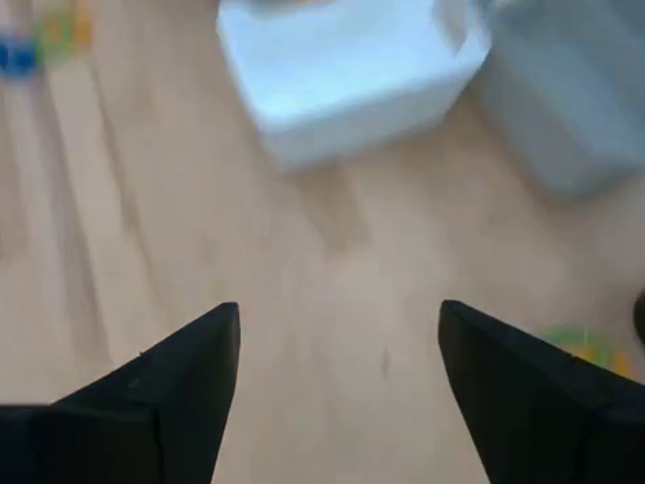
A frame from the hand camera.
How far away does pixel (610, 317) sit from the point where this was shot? 0.348 meters
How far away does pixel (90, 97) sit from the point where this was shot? 0.422 meters
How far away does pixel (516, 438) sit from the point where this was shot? 0.076 meters
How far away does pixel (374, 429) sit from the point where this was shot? 0.317 meters
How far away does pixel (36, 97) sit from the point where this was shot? 0.420 meters
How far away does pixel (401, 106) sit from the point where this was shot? 0.370 meters
